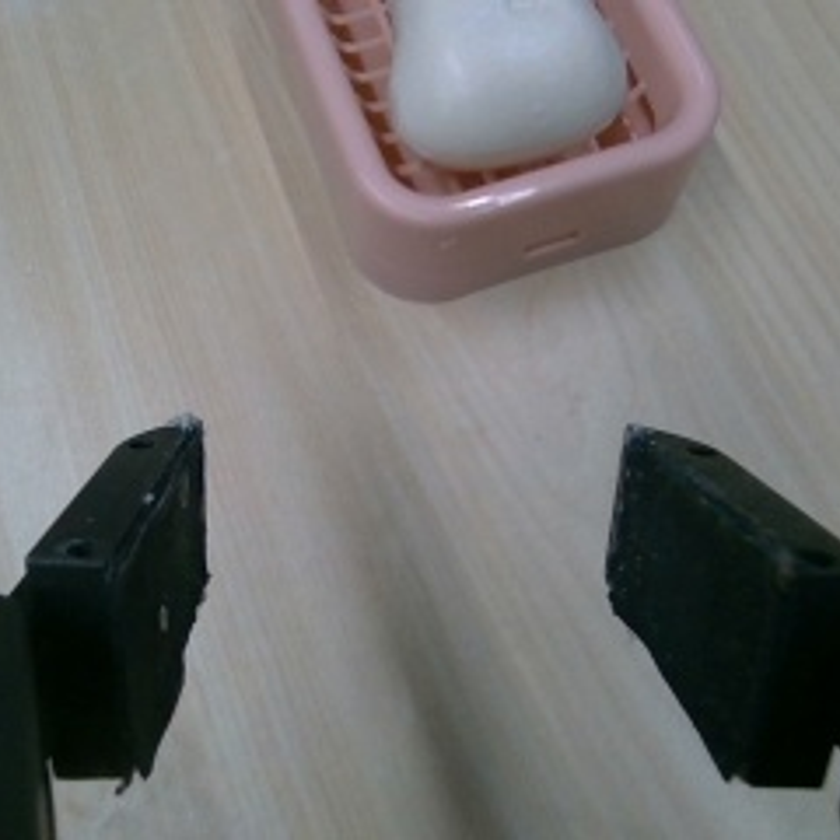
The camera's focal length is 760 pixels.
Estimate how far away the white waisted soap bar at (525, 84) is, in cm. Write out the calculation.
Real size: about 4.9 cm
Edges: (390, 84), (624, 84)
Size in the image = 624 - 390 = 234 px
Distance = focal length * real size / size in the image = 760 * 4.9 / 234 = 15.9 cm
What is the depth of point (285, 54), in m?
0.202
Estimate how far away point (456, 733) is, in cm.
16.3
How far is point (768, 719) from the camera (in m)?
0.070
